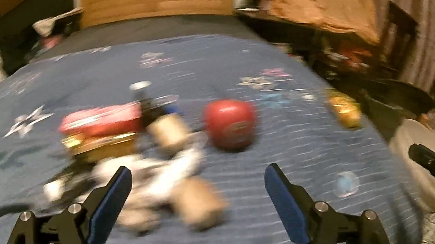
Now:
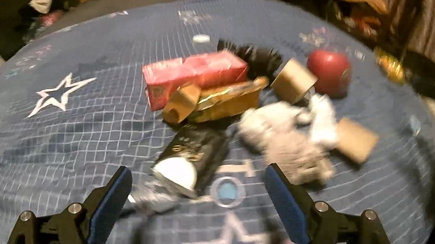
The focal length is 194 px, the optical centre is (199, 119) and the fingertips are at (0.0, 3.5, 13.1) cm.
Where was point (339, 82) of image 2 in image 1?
[225, 134]
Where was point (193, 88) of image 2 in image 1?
[80, 136]
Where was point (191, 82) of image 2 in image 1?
[82, 131]
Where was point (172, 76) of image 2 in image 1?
[80, 124]
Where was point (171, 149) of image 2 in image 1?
[58, 176]
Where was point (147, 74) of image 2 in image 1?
[68, 120]
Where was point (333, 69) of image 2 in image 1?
[221, 121]
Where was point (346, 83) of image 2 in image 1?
[242, 135]
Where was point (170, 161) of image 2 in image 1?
[53, 183]
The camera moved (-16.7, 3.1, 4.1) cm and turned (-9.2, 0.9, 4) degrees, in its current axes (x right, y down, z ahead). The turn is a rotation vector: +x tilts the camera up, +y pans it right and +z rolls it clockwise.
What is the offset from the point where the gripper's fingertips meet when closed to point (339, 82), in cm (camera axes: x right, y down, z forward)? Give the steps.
Match in image 1: (225, 134)
Lens distortion: too large to triangulate
Depth by eye ≈ 22.3 cm
Right of the camera ≈ 20.4 cm
Down from the camera ≈ -5.4 cm
Offset = (right, down, depth) - fingertips = (20.4, -5.4, 22.3) - (0.0, 3.5, 13.1) = (20.4, -8.9, 9.2) cm
If I closed now, would that point be between the fingertips? no
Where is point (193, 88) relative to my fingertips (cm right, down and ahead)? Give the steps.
Match in image 1: (80, 136)
Lens distortion: too large to triangulate
Depth by eye ≈ 18.9 cm
Right of the camera = (x - centre x) · depth / focal length = (193 - 199) · 18.9 / 194 = -0.6 cm
Down from the camera = (y - centre y) · depth / focal length = (88 - 119) · 18.9 / 194 = -3.0 cm
Offset = (right, down, depth) - fingertips = (-0.6, -3.0, 18.9) - (0.0, 3.5, 13.1) = (-0.6, -6.5, 5.8) cm
If I closed now, would that point be between the fingertips? no
